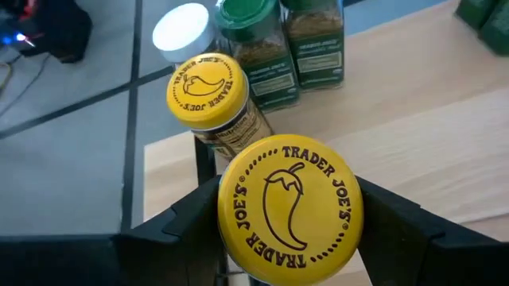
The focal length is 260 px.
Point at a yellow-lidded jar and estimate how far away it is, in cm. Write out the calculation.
Position in the image: (211, 104)
Edge pixels: (184, 124), (248, 86)
Span in pixels = sqrt((248 - 184)^2 + (124 - 86)^2) = 74 px
Physical span: about 4.4 cm
Depth = focal length * physical span / span in pixels = 260 * 4.4 / 74 = 15.5 cm
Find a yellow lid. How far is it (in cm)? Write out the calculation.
Position in the image: (290, 202)
Edge pixels: (218, 210), (362, 210)
Span in pixels = 362 - 218 = 144 px
Physical span: about 4.6 cm
Depth = focal length * physical span / span in pixels = 260 * 4.6 / 144 = 8.3 cm
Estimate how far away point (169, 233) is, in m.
0.060
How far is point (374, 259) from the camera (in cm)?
7.9
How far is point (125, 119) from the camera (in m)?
1.650
